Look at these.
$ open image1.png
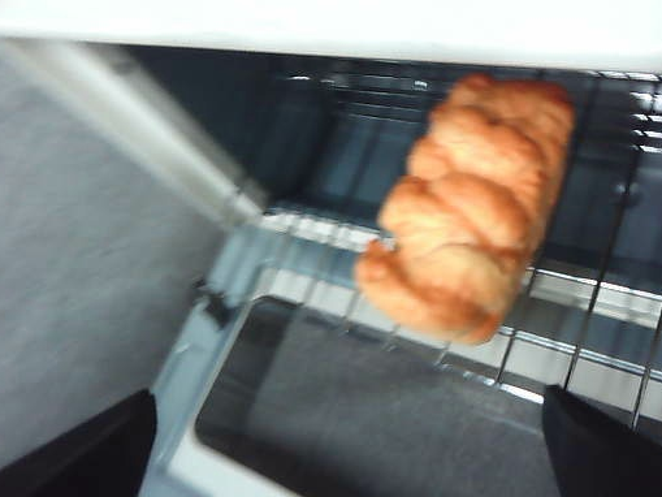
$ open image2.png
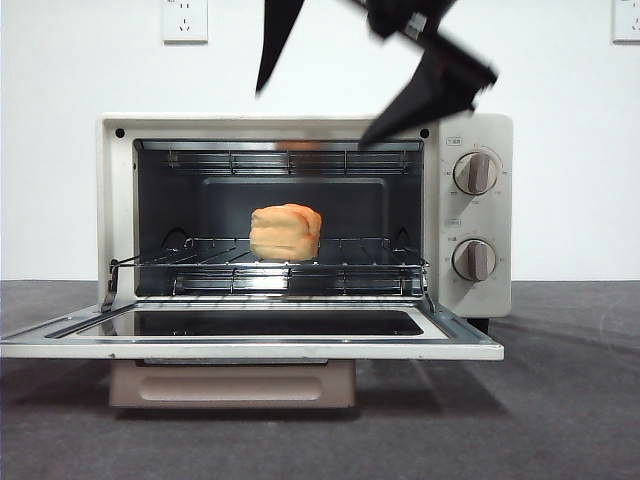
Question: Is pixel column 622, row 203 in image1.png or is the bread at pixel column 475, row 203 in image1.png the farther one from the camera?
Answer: For pixel column 622, row 203 in image1.png versus the bread at pixel column 475, row 203 in image1.png, the deeper object is pixel column 622, row 203 in image1.png.

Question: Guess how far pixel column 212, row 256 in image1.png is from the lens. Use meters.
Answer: Measured from the camera, pixel column 212, row 256 in image1.png is 0.405 meters away.

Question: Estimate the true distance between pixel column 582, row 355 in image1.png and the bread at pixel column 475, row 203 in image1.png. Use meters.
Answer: As the crow flies, pixel column 582, row 355 in image1.png to the bread at pixel column 475, row 203 in image1.png is 0.127 meters.

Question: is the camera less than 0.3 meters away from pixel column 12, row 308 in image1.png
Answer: no

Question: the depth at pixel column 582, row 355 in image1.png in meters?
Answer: The depth of pixel column 582, row 355 in image1.png is 0.277 meters.

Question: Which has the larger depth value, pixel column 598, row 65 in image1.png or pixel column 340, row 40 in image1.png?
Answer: Of pixel column 598, row 65 in image1.png and pixel column 340, row 40 in image1.png, the camera is farther from pixel column 340, row 40 in image1.png.

